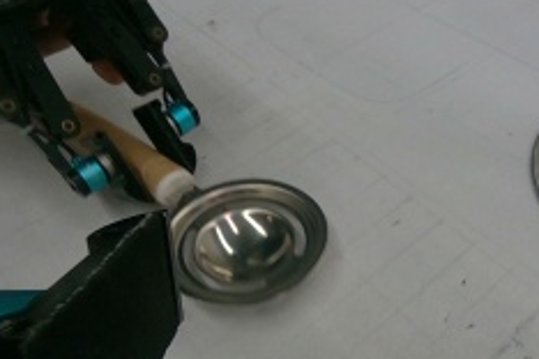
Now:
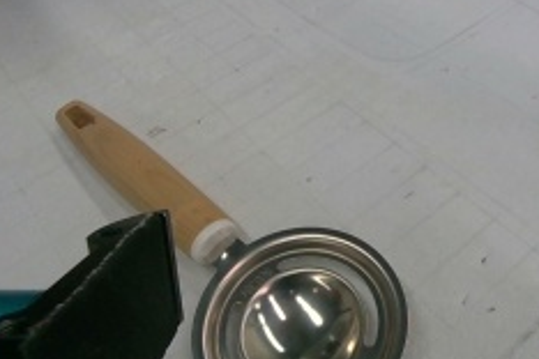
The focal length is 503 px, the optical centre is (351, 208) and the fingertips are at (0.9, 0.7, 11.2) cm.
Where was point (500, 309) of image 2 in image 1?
[478, 326]
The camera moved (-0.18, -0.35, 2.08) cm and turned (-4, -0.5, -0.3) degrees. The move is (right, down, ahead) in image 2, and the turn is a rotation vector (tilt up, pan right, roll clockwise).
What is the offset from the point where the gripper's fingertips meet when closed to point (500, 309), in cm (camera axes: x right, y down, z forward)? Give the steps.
In image 1: (478, 326)
Lens distortion: small
Without the rotation = (478, 326) rotated by (4, 0.5, 0.3) degrees = (480, 290)
Shift in x = 480 - 500 = -20 px
Pixels from centre = 480 - 351 = 129 px
Depth = (focal length × move right - pixels from centre × move ahead) / shift = (503 × (-0.18) - 129 × 2.08) / (-20) = (-90.54 - 268.32) / (-20) = -358.86 / (-20) = 17.9 cm
Right of the camera = (x - centre x) × depth / focal length = (500 - 351) × 17.9 / 503 = 5.3 cm
Down from the camera = (y - centre y) × depth / focal length = (309 - 208) × 17.9 / 503 = 3.6 cm
From the fingertips = (right, down, depth) - fingertips = (5.3, 3.6, 17.9) - (0.9, 0.7, 11.2) = (4.4, 2.9, 6.7) cm
Between the fingers? no
